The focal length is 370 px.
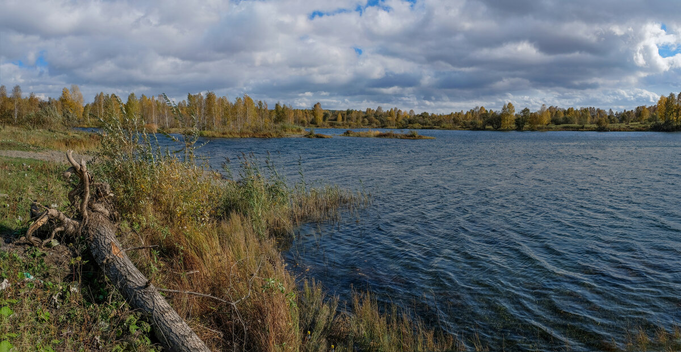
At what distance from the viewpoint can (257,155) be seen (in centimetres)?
3872

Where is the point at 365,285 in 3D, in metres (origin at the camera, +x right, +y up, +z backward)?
(0.57, -2.47, -8.26)

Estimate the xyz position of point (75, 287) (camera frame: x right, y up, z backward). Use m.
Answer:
(-3.60, -1.52, -4.98)

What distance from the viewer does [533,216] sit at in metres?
14.2

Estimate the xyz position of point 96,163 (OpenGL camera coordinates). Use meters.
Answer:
(-6.03, 0.31, -9.03)

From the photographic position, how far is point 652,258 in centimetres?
996

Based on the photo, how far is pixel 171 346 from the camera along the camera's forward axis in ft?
14.9

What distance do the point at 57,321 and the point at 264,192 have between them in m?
7.94

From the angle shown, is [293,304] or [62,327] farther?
[293,304]

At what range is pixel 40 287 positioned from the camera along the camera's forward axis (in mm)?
4879

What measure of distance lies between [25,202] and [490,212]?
14702mm

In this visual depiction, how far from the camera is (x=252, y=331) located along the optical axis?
5.10 metres

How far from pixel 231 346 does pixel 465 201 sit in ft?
45.5

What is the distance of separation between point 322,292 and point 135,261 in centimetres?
359

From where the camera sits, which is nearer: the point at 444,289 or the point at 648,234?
the point at 444,289

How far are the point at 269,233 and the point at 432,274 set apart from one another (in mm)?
5101

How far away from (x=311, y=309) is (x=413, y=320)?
1957mm

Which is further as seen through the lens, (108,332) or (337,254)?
(337,254)

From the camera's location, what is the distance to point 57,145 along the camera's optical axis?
80.2ft

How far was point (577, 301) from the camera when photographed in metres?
7.59

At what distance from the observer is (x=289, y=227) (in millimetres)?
11812

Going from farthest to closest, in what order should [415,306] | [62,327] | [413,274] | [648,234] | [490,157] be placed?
1. [490,157]
2. [648,234]
3. [413,274]
4. [415,306]
5. [62,327]

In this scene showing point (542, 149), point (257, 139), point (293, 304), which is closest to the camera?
point (293, 304)
